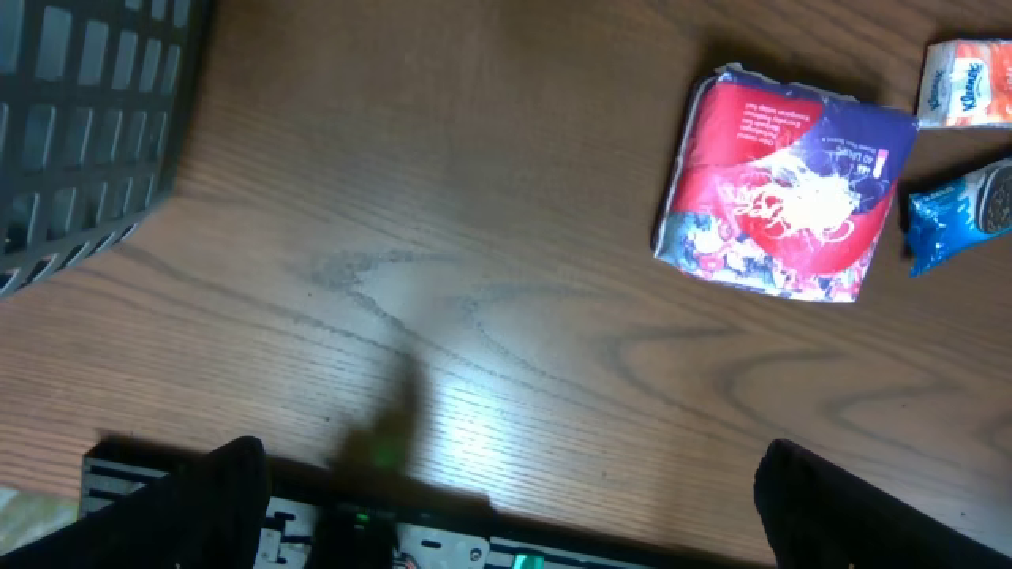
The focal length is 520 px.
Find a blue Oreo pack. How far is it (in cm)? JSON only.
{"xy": [960, 215], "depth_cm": 34.8}
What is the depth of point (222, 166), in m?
0.334
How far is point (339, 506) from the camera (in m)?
0.373
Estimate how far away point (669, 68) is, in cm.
34.0
